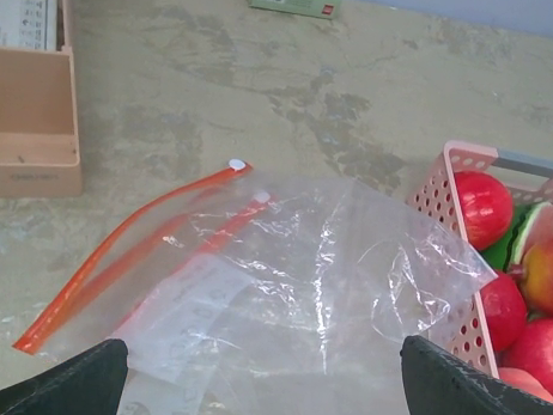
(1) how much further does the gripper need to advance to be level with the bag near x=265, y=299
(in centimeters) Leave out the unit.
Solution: 13.1
